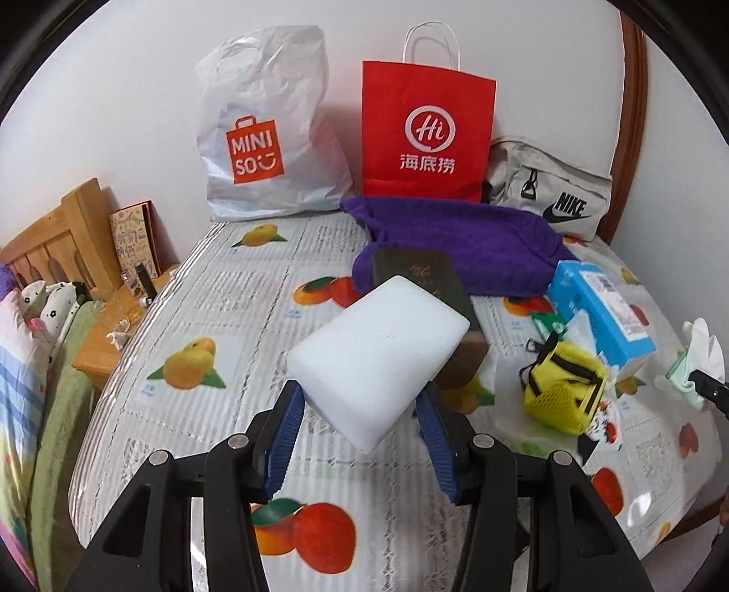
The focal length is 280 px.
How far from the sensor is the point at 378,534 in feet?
0.470

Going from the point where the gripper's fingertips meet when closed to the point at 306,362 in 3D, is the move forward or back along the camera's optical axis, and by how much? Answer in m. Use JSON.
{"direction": "back", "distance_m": 0.026}

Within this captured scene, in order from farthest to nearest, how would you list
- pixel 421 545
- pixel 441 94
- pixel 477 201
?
1. pixel 477 201
2. pixel 441 94
3. pixel 421 545

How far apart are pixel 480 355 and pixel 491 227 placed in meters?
0.344

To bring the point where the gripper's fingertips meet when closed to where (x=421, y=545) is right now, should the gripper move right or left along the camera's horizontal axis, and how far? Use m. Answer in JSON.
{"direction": "right", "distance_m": 0.041}

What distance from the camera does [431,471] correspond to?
0.177 m

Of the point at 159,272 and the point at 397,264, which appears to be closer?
the point at 397,264

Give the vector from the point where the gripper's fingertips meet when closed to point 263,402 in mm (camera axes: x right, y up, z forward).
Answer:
(-79, -36, 81)

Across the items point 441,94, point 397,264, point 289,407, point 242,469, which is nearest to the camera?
point 242,469

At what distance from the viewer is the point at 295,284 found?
32.1 cm

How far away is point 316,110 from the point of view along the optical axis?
319mm

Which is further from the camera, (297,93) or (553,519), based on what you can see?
(297,93)

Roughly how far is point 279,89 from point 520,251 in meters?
0.442

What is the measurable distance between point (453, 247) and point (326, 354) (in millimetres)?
337

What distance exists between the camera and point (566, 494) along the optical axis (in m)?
0.046

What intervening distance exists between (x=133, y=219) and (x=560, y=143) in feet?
3.657

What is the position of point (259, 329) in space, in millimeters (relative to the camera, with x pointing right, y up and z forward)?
(-101, -14, 269)

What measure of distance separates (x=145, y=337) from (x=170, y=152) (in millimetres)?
509

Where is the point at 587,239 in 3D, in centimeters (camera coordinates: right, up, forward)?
(53.6, 18.1, 47.8)

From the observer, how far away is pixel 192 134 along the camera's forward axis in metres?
0.448

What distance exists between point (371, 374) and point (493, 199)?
55.1 cm

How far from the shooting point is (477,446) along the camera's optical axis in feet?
0.232

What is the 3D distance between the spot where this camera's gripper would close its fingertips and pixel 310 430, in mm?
92

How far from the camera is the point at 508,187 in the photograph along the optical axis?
1.496 feet

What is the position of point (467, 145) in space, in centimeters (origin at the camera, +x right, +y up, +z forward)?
(18.6, 29.8, 39.4)

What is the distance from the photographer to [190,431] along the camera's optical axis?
0.186m

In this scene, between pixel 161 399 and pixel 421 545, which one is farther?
pixel 161 399
